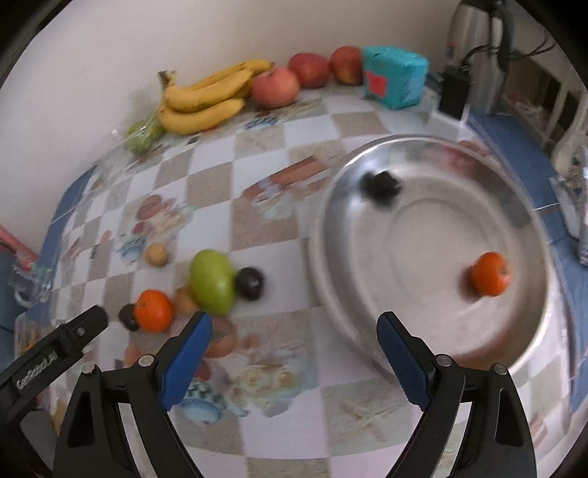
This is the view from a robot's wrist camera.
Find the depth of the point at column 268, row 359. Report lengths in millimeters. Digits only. 159
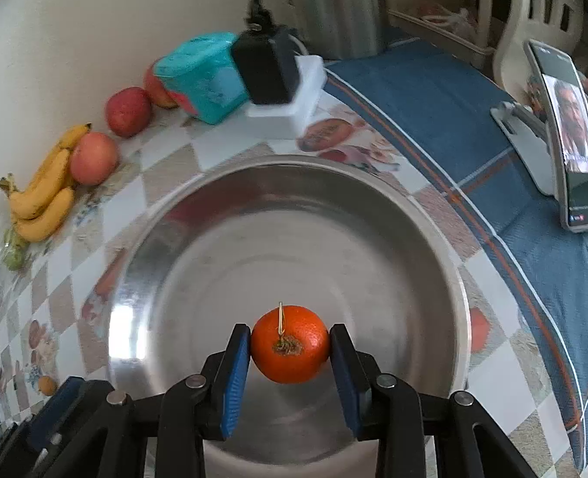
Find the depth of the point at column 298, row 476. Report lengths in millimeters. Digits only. 113
